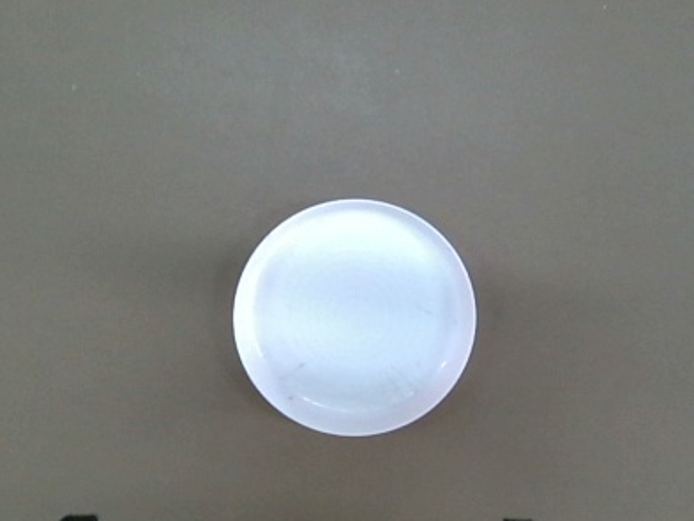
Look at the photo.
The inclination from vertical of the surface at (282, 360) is 89°.
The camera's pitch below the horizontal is 83°.
